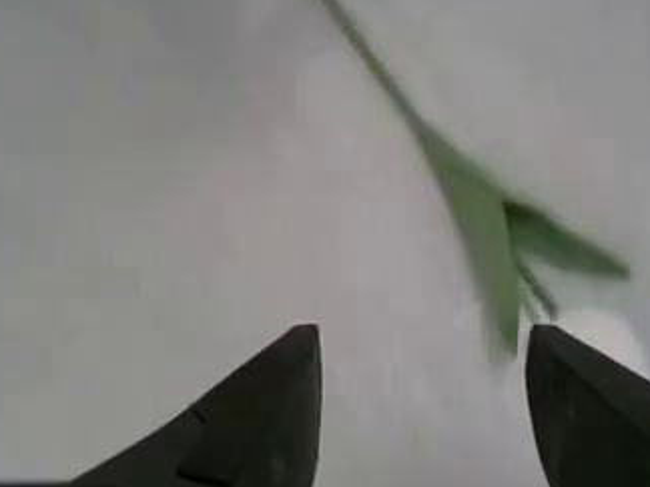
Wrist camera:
How far off is pixel <31, 37> from whoever took this picture? Roughly is fine.
Answer:
35 centimetres from the camera.
Depth estimate for pixel <217, 129>, please. Roughly is fine.
Answer:
I'd estimate 31 centimetres.
Tell me the distance from the camera to pixel <189, 17>. Roughly is fine.
Answer:
Estimated at 33 centimetres.
Compute the depth of pixel <432, 447> in camera coordinates. Roughly is fine.
Answer:
Estimated at 23 centimetres.
